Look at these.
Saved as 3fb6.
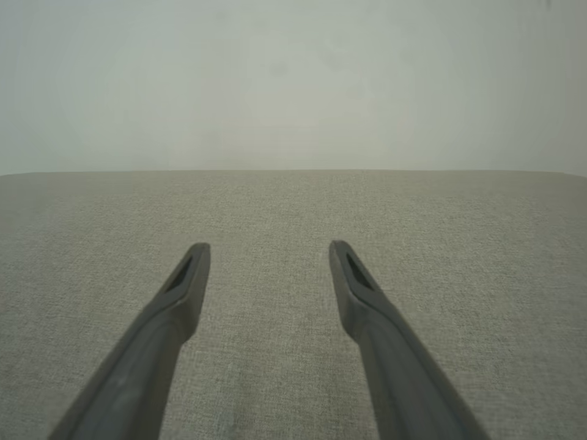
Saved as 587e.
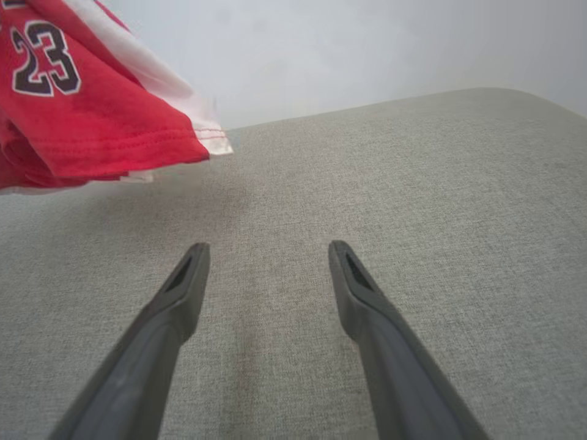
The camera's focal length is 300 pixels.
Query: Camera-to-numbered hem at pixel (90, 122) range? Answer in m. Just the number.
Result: 0.145
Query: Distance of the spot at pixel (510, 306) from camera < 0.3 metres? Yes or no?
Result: yes
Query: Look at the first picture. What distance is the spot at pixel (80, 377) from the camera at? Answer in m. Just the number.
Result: 0.169
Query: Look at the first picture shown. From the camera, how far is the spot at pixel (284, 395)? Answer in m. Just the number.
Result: 0.158
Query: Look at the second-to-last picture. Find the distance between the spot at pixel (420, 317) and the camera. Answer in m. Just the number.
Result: 0.195
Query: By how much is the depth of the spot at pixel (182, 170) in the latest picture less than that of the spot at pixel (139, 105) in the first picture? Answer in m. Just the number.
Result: 0.280
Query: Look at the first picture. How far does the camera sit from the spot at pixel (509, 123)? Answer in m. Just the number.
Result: 0.504
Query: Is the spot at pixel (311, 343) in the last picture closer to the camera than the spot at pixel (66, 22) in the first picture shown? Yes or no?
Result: yes
